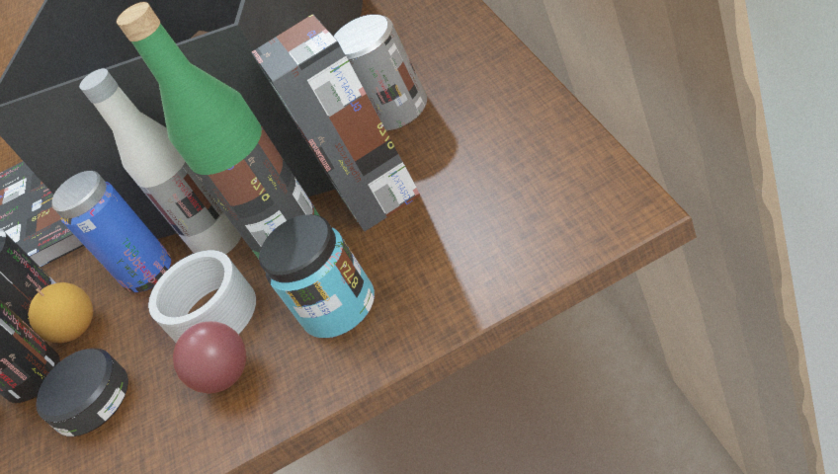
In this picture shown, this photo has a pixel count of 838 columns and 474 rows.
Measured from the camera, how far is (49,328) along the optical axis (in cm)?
97.2

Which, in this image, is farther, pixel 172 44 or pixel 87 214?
pixel 87 214

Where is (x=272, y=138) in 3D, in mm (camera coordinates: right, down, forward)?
(-151, -101, 967)

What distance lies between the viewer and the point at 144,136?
0.91m

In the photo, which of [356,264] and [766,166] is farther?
[356,264]

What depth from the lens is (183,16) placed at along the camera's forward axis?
1.32 metres

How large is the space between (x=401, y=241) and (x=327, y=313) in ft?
0.41

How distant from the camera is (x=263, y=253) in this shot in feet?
2.73

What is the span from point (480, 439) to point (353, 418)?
3.131 feet

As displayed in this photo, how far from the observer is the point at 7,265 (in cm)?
100.1

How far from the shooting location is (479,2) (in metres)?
1.16

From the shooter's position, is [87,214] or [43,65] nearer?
[87,214]

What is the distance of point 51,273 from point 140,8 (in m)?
0.46

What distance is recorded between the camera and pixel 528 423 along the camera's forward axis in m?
1.71

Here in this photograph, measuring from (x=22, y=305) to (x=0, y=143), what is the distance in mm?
479

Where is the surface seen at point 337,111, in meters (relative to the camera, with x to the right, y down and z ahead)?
(-0.075, -0.116, 0.861)

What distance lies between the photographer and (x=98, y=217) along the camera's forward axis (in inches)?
37.16
